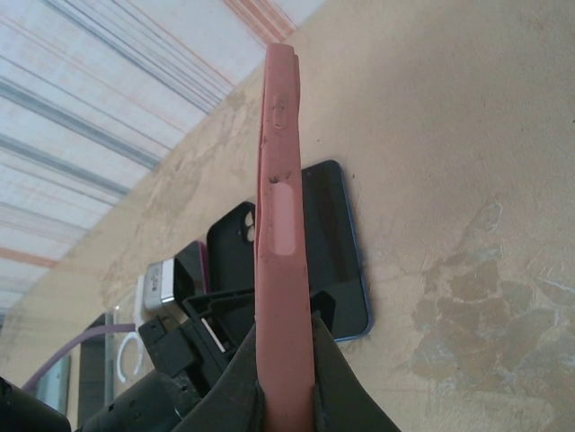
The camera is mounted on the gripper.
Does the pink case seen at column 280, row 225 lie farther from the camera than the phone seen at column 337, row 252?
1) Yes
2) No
2) No
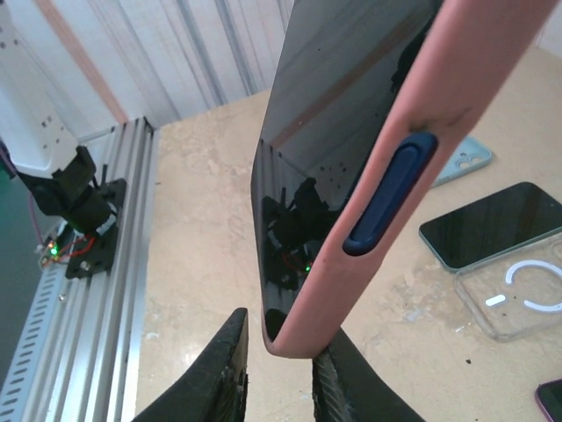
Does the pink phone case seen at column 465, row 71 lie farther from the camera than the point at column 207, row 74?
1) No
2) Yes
1) No
